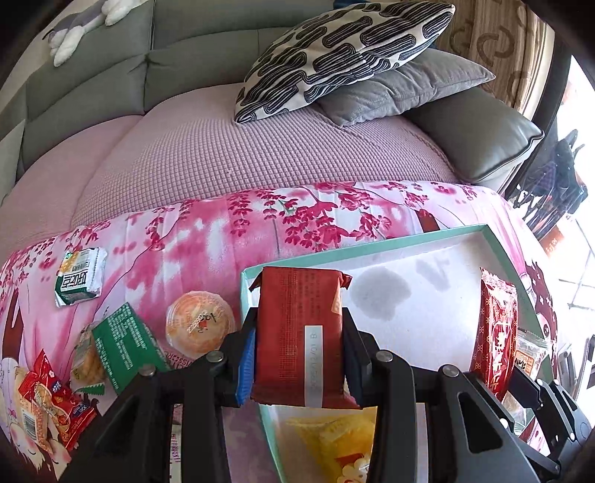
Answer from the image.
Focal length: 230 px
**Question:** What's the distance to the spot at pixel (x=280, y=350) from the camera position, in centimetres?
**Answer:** Approx. 9.5 centimetres

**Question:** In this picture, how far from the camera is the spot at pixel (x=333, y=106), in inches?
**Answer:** Approx. 13.1 inches

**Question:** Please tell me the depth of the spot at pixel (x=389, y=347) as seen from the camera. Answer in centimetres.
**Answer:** Approx. 16.1 centimetres

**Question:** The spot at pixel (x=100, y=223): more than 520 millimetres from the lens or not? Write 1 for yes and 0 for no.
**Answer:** 0

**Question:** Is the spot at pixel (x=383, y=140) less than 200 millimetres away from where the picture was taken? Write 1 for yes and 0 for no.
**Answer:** 0

